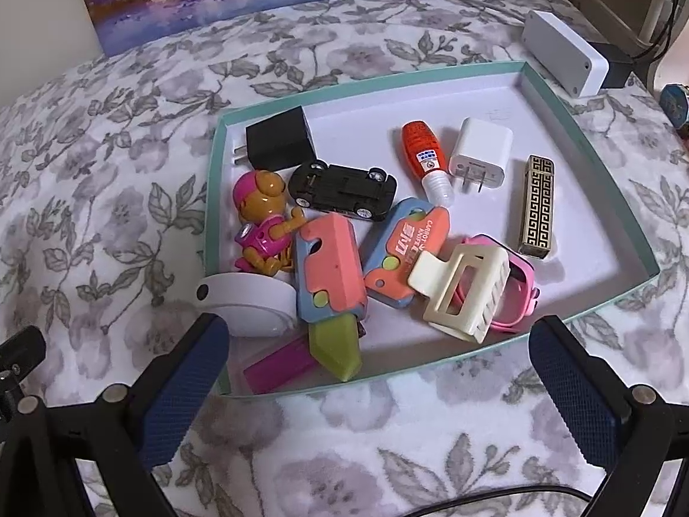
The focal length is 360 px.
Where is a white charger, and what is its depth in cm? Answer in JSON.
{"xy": [482, 154], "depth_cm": 25.0}
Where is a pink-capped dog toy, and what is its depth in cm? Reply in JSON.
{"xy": [263, 222], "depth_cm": 23.1}
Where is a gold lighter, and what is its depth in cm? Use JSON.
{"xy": [538, 205], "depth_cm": 23.8}
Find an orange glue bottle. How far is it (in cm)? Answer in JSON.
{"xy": [423, 154], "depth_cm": 26.1}
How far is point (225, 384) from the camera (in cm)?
19.6
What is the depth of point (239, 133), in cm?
30.8
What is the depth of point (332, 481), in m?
0.168
